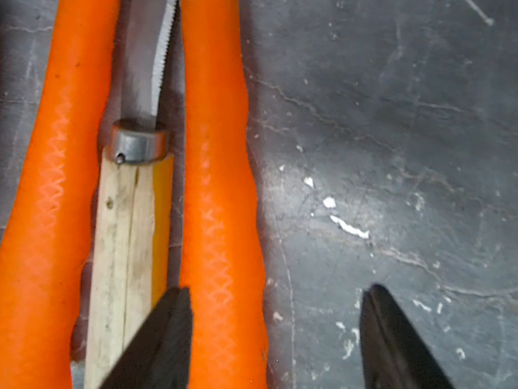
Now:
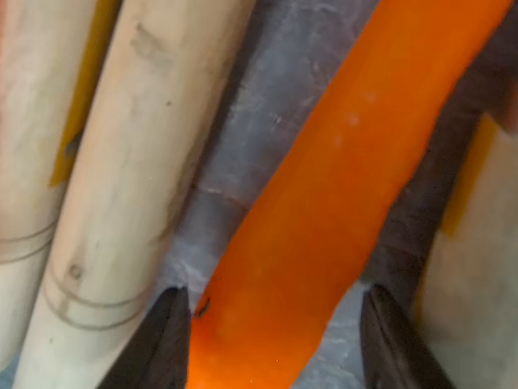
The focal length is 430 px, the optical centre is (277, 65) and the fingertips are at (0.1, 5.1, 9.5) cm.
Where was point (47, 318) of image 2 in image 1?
out of view
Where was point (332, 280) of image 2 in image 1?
[62, 270]
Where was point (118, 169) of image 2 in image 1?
out of view
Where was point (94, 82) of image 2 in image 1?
out of view
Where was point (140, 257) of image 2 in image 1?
out of view
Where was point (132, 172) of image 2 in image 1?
out of view
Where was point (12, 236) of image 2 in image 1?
out of view
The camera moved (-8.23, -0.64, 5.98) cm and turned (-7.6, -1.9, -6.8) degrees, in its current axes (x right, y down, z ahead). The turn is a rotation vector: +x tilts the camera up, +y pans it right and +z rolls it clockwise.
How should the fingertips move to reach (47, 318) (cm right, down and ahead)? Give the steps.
Same point in image 1: out of view, so can't triangulate
Depth by eye ~ 8.9 cm
Right of the camera ~ -4.8 cm
Down from the camera ~ 4.9 cm
From the fingertips = (right, down, depth) - fingertips = (-4.8, 4.9, 8.9) - (0.1, 5.1, 9.5) = (-4.9, -0.2, -0.6) cm
Would the fingertips close on that exact spot? maybe
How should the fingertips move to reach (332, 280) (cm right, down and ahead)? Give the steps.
Same point in image 1: (62, 270)
Lens distortion: small
Without the rotation = (62, 270) rotated by (7.6, 1.9, 6.8) degrees = (71, 177)
Shift in x = 71 - 332 = -261 px
Pixels from centre = 71 - 277 = -206 px
Depth = (focal length * move right - pixels from centre * move ahead) / shift = (430 * (-8.23) - (-206) * 5.98) / (-261) = (-3538.9 - (-1231.88)) / (-261) = -2307.02 / (-261) = 8.8 cm
Right of the camera ~ 1.1 cm
Down from the camera ~ 4.1 cm
From the fingertips = (right, down, depth) - fingertips = (1.1, 4.1, 8.8) - (0.1, 5.1, 9.5) = (1.0, -1.0, -0.7) cm
Would the fingertips close on that exact spot? maybe
